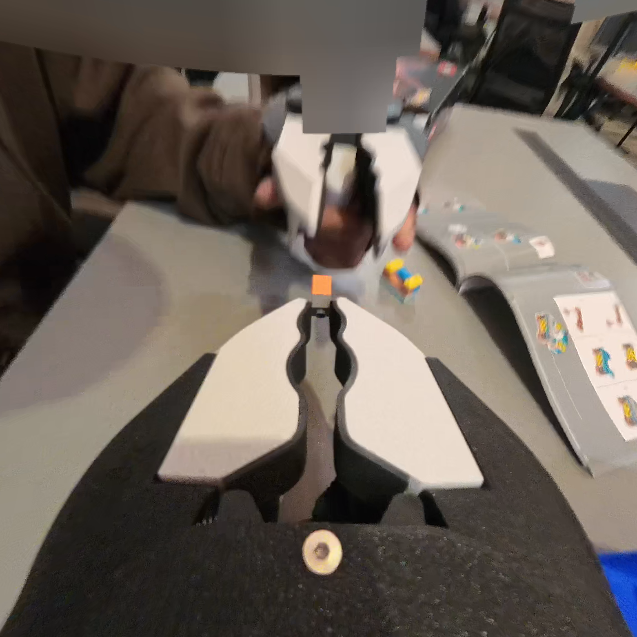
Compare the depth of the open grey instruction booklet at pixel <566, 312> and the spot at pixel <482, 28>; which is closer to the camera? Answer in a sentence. Between the open grey instruction booklet at pixel <566, 312> and the spot at pixel <482, 28>, the one closer to the camera is the open grey instruction booklet at pixel <566, 312>.
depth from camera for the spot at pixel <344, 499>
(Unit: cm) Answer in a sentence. From the viewpoint of this photo, the spot at pixel <344, 499> is 18.4 cm away.
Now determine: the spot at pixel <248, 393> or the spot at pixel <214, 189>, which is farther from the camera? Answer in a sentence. Of the spot at pixel <248, 393> and the spot at pixel <214, 189>, the camera is farther from the spot at pixel <214, 189>.
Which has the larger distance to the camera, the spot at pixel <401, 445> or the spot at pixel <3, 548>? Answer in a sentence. In terms of distance to the camera, between the spot at pixel <401, 445> and the spot at pixel <3, 548> the larger belongs to the spot at pixel <3, 548>.
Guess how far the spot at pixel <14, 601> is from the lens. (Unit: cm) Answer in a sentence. Relative to the camera, the spot at pixel <14, 601> sits at a depth of 14.3 cm.
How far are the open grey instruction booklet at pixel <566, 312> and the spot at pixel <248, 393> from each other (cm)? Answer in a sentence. A string stretched from the open grey instruction booklet at pixel <566, 312> to the spot at pixel <248, 393> would measure 28.7 cm.
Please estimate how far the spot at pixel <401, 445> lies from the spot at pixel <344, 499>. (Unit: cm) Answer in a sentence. The 3D distance between the spot at pixel <401, 445> and the spot at pixel <344, 499> comes to 13.6 cm.
